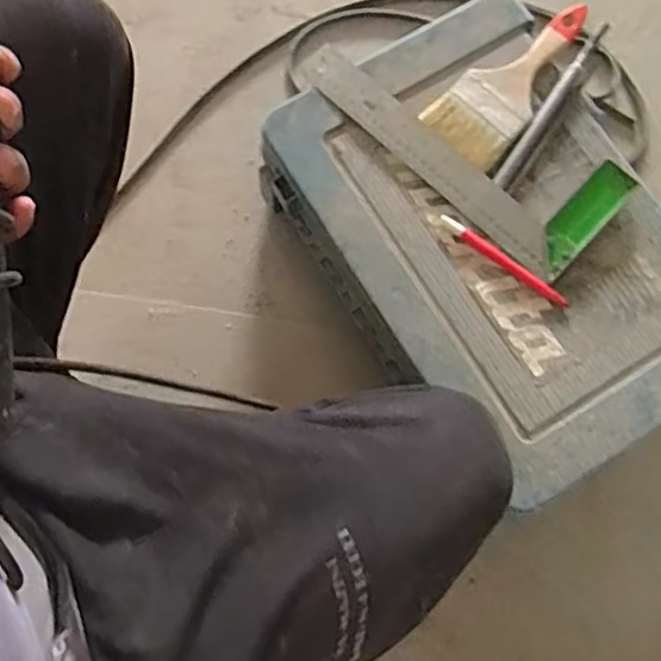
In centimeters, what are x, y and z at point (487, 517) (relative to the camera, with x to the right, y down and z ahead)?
(10.9, 13.0, 48.8)

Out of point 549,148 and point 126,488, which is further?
point 549,148

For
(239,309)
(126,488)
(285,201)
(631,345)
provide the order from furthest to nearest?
(239,309), (285,201), (631,345), (126,488)

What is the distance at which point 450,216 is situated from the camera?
2.062 feet

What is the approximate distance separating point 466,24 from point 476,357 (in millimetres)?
327

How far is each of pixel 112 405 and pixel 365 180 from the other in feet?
1.074

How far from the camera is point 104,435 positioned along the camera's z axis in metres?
0.410

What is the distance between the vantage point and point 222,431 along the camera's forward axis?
16.79 inches

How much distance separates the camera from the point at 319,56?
676mm

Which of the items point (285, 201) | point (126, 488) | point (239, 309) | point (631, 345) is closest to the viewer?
point (126, 488)

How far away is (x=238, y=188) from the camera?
0.753 m

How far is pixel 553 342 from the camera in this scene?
60.4 centimetres

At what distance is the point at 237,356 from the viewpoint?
72.1 centimetres

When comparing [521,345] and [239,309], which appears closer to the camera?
[521,345]

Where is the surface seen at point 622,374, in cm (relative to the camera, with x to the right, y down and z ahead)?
(24.8, 3.7, 59.4)

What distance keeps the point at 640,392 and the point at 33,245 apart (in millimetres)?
482

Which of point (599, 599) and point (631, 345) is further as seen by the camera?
point (599, 599)

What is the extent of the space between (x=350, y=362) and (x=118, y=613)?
0.365m

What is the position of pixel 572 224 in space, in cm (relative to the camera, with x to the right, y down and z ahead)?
(21.2, -9.3, 61.1)

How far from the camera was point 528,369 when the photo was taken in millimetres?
599

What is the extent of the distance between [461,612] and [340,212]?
39.8 centimetres

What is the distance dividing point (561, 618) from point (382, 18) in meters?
0.663

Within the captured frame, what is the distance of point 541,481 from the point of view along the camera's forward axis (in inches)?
22.51
